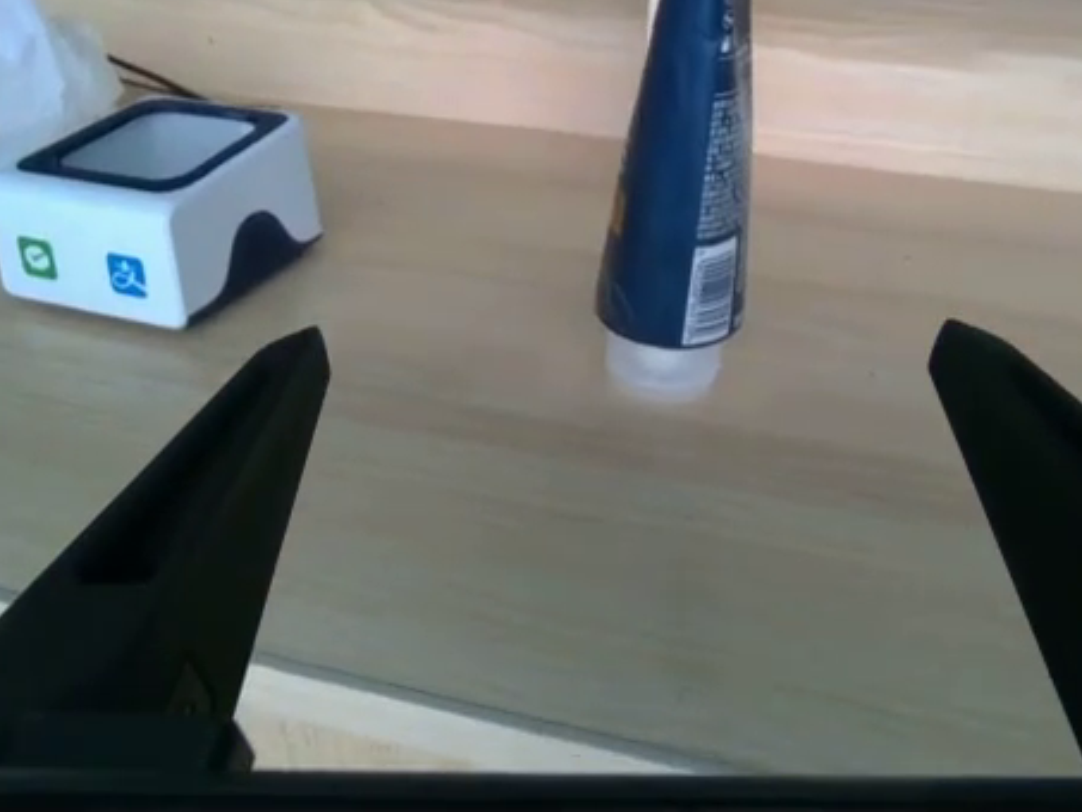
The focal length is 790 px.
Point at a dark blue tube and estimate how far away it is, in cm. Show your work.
Position in the image: (672, 261)
Edges: (626, 147), (747, 153)
Size in pixels = sqrt((747 - 626)^2 + (153 - 147)^2) = 121 px
Physical size: about 4.0 cm
Distance = focal length * physical size / size in pixels = 790 * 4.0 / 121 = 26.1 cm
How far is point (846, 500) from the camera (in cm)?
27.2
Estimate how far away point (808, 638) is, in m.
0.222
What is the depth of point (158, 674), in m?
0.071
